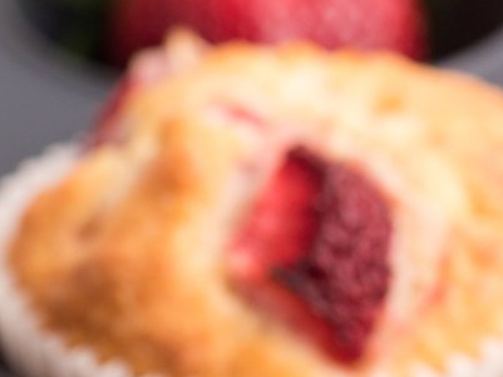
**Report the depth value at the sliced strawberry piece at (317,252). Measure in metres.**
0.428 metres.

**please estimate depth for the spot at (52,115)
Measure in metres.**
0.485 metres.

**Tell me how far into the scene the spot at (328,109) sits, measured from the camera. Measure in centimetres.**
45.0 centimetres.

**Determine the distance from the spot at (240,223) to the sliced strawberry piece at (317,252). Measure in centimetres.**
1.1 centimetres.

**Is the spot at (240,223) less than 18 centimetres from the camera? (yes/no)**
No.

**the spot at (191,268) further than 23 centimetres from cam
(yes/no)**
Yes.

